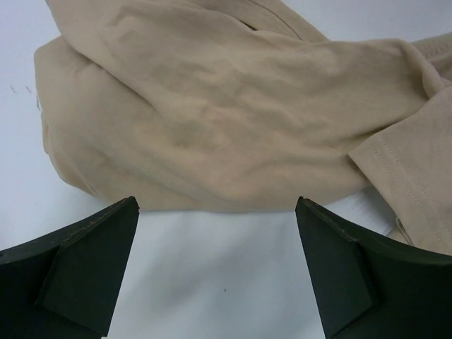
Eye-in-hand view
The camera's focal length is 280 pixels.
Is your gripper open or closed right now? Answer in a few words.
It's open
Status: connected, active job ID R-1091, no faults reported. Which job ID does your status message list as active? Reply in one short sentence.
The active job ID is R-1091.
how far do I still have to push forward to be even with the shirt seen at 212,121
74mm
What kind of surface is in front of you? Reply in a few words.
A plain white surface
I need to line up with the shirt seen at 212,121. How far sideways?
5mm left
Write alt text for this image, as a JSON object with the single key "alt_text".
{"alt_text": "Two dark gripper fingers in front of a crumpled tan cloth on a white surface"}
